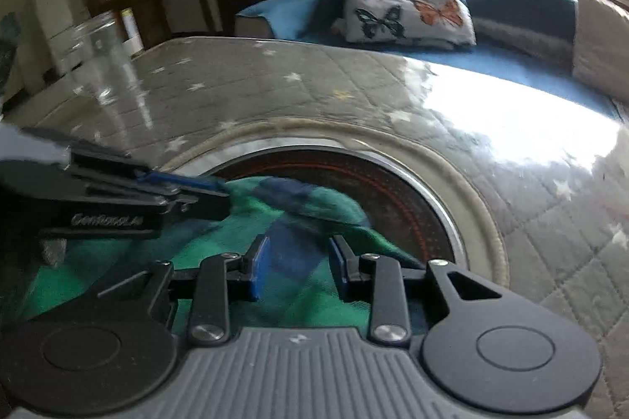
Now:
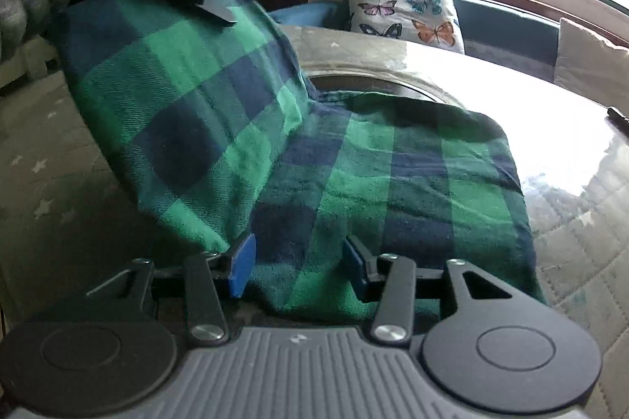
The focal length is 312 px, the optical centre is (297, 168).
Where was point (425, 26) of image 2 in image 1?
[428, 6]
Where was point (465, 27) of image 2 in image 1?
[472, 4]
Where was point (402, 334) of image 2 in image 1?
on the gripper
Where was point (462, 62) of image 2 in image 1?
[477, 89]
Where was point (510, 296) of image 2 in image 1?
on the gripper
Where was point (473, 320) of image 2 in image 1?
on the gripper
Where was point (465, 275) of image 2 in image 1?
on the gripper
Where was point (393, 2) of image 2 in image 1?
out of view
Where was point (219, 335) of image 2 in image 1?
on the gripper
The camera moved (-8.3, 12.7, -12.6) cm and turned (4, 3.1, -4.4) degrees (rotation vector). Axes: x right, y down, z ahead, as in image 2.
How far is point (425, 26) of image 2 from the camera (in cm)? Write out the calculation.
Match in image 1: (428, 6)
Lens distortion: too large to triangulate
Depth ~ 137.2 cm
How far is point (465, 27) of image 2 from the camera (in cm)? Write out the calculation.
Match in image 1: (472, 4)
Lens distortion: too large to triangulate
Depth ~ 144.6 cm
